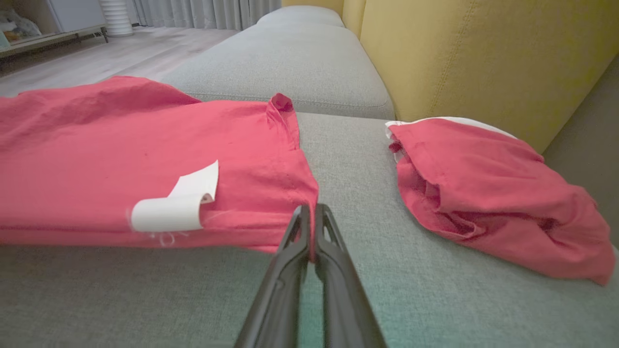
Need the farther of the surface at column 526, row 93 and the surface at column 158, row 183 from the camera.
The surface at column 526, row 93.
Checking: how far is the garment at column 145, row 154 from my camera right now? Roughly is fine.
203 millimeters.
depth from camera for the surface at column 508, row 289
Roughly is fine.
151 millimeters.
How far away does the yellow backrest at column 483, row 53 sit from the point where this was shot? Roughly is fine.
373 millimeters.
